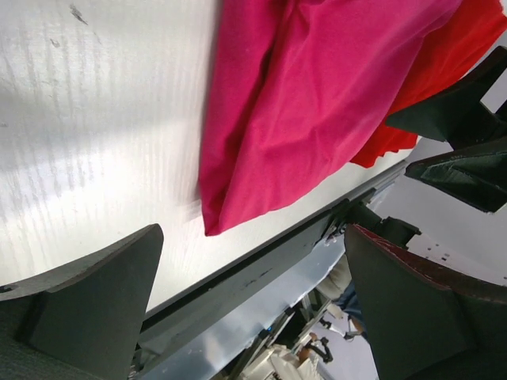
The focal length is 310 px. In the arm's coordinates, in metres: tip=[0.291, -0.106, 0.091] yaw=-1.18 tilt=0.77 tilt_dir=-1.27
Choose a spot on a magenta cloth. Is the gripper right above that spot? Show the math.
Magenta cloth: at (310, 73)
Going straight down, the gripper lands at: (161, 147)
Offset right in the picture ~ 0.104 m
Offset up in the picture ~ 0.012 m
Picture right, in the arm's axes = (cos(yaw), sin(yaw)) = (cos(-1.18), sin(-1.18)) = (0.381, -0.925)
Picture up, in the arm's axes = (-sin(yaw), cos(yaw)) = (0.925, 0.381)
Move = offset right * picture right + offset up * picture up = 0.104 * (0.381, -0.925) + 0.012 * (0.925, 0.381) = (0.051, -0.092) m
Target = tip + move = (0.291, -0.106) + (0.051, -0.092) = (0.342, -0.198) m
Length of the move = sqrt(0.051**2 + (-0.092)**2) = 0.105 m
Lined up (within 0.02 m)? 0.105 >= 0.02, so no
